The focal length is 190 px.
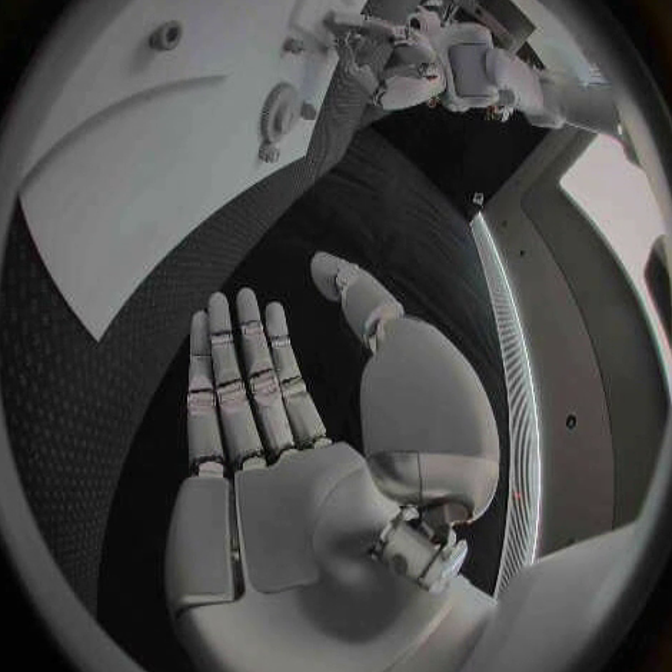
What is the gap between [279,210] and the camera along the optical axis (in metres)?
0.36

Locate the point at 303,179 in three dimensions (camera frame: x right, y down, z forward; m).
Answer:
(-0.074, -0.295, 0.394)

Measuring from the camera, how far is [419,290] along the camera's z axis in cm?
115.7

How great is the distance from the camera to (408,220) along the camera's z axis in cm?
141.8

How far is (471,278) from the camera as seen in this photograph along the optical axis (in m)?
1.61

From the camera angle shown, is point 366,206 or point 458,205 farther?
point 458,205

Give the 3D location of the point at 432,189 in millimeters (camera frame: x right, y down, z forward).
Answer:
(1247, -1502, 2034)

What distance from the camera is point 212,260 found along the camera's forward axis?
0.702 feet

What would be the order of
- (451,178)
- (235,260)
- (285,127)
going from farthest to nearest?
(451,178)
(235,260)
(285,127)

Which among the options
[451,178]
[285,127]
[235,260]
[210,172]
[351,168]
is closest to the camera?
[210,172]

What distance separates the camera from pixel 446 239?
64.64 inches

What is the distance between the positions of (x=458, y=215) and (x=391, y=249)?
6.134 ft

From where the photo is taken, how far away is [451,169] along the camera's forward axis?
78.47 inches

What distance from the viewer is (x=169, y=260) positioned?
0.451ft

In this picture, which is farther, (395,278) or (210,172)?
(395,278)

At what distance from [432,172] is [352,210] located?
1.93 meters

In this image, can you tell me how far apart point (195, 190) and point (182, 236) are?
3.6cm

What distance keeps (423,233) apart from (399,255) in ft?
1.64

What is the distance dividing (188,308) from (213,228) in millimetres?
87

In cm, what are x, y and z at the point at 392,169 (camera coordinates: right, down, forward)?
(60.8, -141.6, 171.7)

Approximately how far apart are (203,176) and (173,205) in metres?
0.04

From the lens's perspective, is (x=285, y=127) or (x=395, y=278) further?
(x=395, y=278)

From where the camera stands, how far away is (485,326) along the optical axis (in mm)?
1425
